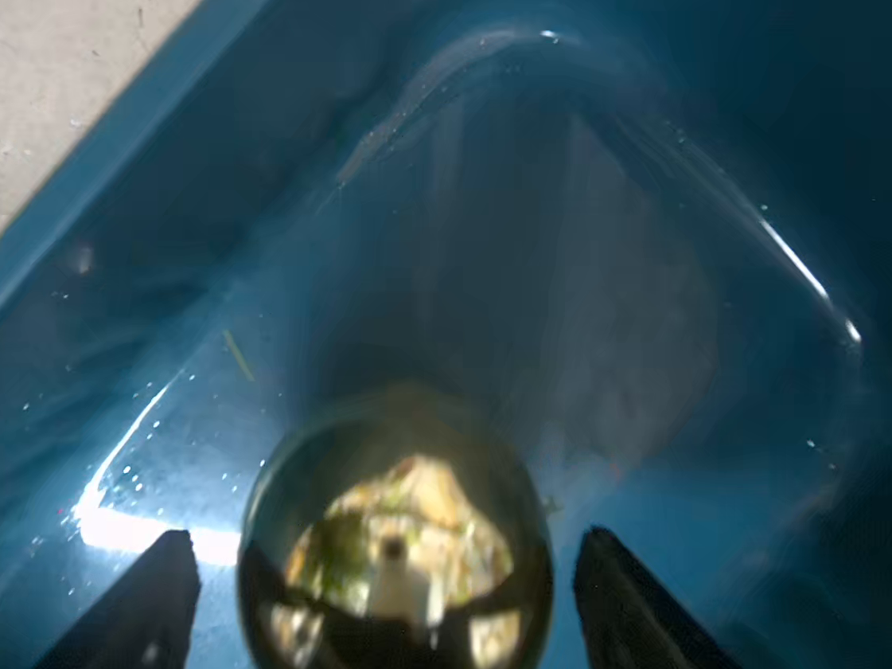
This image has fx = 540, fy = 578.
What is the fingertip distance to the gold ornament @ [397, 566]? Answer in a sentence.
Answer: Measured at the fingertips, my distance to the gold ornament @ [397, 566] is 13 millimeters.
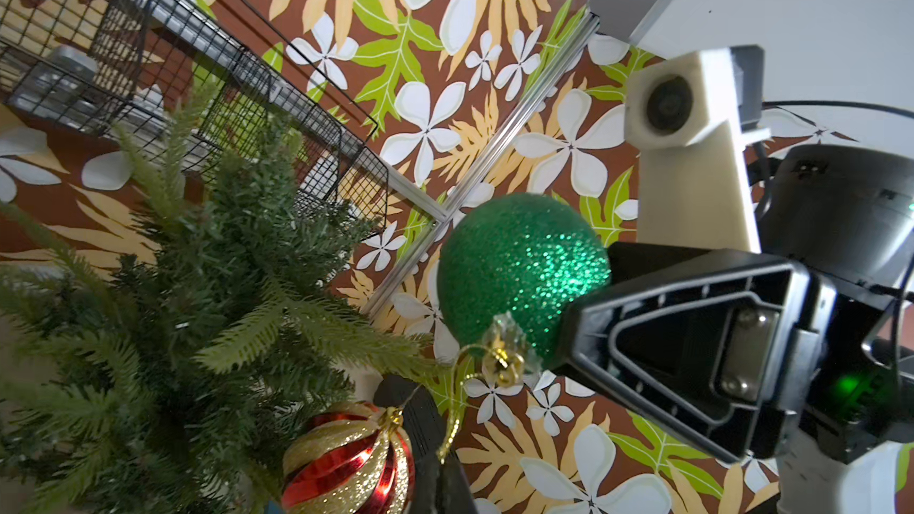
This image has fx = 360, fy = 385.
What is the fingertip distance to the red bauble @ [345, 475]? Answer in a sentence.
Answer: Measured at the fingertips, my distance to the red bauble @ [345, 475] is 111 millimeters.
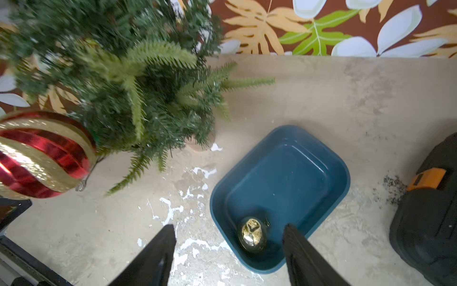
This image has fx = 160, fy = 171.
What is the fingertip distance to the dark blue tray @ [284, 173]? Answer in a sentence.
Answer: Measured at the fingertips, my distance to the dark blue tray @ [284, 173] is 295 millimeters.
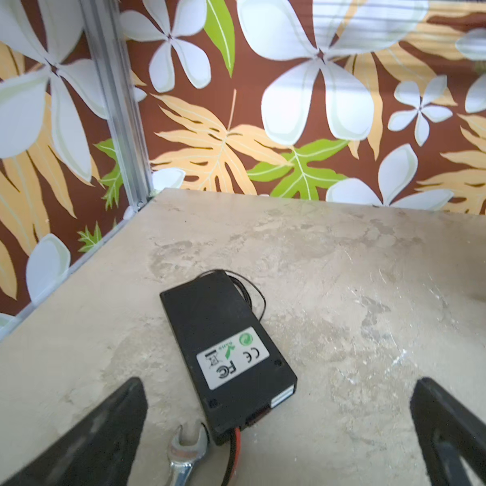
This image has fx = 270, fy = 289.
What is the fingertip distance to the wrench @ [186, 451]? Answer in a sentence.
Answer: Measured at the fingertips, my distance to the wrench @ [186, 451] is 130 millimeters.
